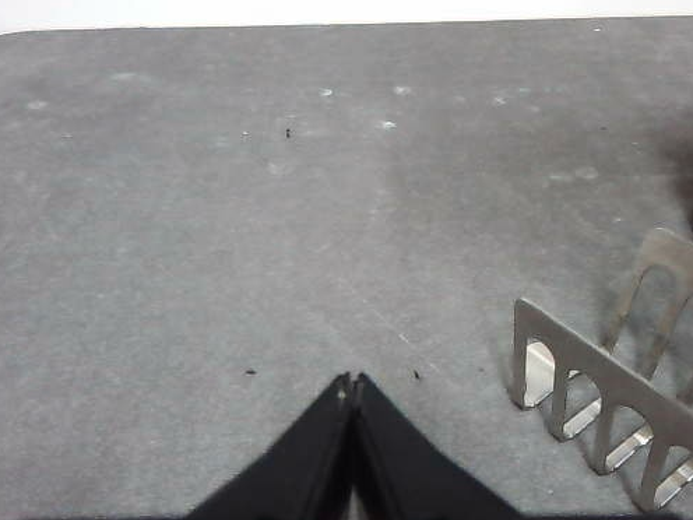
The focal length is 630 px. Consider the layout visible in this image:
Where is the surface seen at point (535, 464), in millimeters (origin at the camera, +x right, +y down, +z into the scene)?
(71, 77, 237)

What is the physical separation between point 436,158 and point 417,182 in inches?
1.53

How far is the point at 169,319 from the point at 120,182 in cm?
15.5

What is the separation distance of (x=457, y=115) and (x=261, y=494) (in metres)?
0.461

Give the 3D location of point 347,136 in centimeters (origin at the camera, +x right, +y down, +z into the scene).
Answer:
(0.1, -9.3, 48.0)

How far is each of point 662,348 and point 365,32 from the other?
1.701 ft

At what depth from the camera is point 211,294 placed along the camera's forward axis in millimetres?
325

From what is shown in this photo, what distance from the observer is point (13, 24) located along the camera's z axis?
0.714m

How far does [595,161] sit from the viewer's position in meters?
0.436

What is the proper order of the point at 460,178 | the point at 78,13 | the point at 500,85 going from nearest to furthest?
1. the point at 460,178
2. the point at 500,85
3. the point at 78,13

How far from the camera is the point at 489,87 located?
55.6 cm

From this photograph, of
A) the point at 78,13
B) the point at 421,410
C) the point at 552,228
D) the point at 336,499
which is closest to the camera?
the point at 336,499

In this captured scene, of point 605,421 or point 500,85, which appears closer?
point 605,421

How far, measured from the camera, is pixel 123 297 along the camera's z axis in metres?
0.327

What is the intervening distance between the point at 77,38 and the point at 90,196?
367 mm

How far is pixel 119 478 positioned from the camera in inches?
9.39

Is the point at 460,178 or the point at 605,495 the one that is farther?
the point at 460,178

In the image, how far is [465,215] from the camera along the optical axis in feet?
1.254

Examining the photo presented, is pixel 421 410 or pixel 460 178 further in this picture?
pixel 460 178

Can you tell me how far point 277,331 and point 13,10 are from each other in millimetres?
608

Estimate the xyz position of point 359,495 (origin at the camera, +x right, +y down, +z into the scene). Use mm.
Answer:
(2, 43, 116)

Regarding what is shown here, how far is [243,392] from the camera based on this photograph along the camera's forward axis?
0.270m

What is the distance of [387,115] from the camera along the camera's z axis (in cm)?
51.1
